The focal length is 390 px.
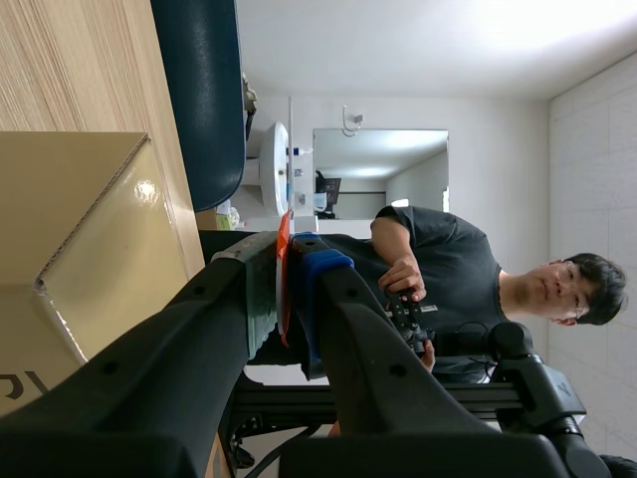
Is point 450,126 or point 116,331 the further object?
point 450,126

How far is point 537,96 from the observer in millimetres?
2529

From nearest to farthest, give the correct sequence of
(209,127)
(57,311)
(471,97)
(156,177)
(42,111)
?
(57,311) → (156,177) → (42,111) → (209,127) → (471,97)

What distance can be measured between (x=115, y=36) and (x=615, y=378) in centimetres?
269.6

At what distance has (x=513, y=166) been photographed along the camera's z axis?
2.62m

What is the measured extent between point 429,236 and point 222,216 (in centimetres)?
148.4

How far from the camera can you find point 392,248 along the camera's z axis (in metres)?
1.04

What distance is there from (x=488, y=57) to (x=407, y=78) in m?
0.46

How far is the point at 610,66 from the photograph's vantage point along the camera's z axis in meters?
2.09

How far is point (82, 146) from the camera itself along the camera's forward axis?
0.534ft

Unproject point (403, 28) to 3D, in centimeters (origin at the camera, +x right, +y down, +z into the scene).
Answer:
(36.0, -95.9, 178.0)

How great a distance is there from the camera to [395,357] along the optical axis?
0.07 metres

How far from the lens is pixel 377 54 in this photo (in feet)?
6.67

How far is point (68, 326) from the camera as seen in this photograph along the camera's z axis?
4.55 inches

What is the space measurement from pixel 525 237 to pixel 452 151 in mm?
773

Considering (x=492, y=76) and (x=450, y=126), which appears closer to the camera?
(x=492, y=76)

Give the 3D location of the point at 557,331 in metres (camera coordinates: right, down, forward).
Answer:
(1.548, 0.630, 2.568)

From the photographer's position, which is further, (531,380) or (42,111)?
(531,380)

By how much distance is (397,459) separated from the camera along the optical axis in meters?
0.04

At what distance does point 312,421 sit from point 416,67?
1.95m

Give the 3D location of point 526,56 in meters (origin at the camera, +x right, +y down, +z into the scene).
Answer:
(1.041, -0.937, 1.999)

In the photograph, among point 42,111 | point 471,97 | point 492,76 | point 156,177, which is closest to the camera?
point 156,177

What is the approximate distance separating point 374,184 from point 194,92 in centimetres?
277.6
